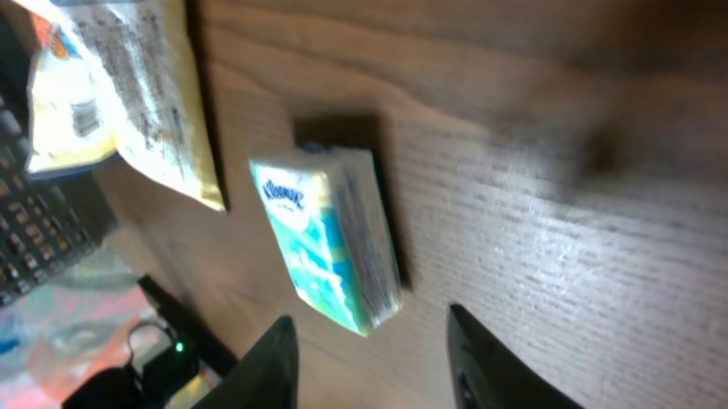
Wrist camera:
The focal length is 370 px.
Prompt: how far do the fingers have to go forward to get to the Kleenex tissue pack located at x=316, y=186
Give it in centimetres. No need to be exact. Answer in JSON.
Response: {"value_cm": 4}

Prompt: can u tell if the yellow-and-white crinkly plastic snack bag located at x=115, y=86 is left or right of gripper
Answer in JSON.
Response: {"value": "left"}

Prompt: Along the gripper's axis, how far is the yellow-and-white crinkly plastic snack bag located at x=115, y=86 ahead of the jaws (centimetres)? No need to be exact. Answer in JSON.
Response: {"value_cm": 9}

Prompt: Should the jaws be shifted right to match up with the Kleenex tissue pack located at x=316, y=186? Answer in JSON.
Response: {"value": false}

